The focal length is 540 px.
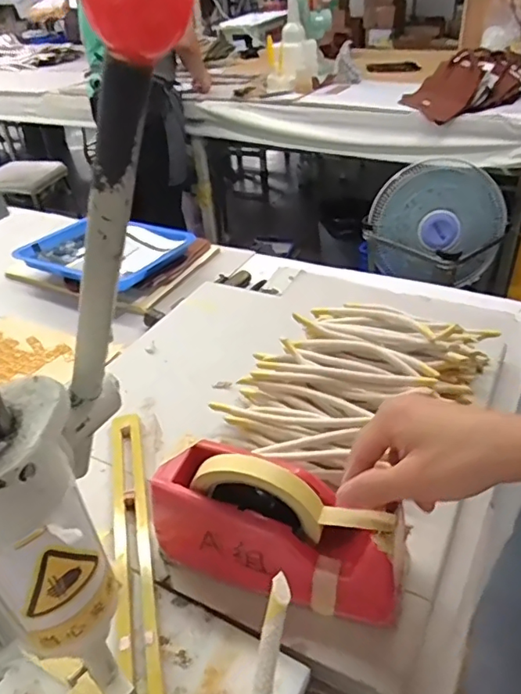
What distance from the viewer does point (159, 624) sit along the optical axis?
42.4cm

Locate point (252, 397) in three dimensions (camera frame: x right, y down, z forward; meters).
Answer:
(-0.009, 0.057, 0.612)

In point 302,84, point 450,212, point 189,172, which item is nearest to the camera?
point 450,212

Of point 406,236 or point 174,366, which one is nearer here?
point 174,366

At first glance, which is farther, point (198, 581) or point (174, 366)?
point (174, 366)

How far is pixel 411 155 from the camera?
176.3cm

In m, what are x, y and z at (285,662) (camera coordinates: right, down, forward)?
(0.018, 0.230, 0.393)

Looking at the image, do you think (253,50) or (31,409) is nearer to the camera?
(31,409)

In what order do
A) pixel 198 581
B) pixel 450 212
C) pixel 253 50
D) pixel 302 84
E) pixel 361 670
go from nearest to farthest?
pixel 361 670
pixel 198 581
pixel 450 212
pixel 302 84
pixel 253 50

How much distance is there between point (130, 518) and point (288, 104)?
1702mm

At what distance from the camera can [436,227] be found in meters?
1.642

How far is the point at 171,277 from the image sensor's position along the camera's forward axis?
0.946 metres

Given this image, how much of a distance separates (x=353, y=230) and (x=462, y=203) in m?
0.513

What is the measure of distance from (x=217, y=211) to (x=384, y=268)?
2.713 ft

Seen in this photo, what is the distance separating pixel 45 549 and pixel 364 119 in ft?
5.930

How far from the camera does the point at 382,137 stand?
178.6cm

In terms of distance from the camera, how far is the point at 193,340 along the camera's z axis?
0.733m

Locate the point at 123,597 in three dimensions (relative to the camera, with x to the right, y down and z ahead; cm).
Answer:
(-11.1, 20.4, 44.0)

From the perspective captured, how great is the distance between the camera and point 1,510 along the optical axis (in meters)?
0.211

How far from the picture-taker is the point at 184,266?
98.3 cm

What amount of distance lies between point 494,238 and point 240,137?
98.4 centimetres

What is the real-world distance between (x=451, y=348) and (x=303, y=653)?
0.314 m

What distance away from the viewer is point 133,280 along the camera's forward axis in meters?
0.905
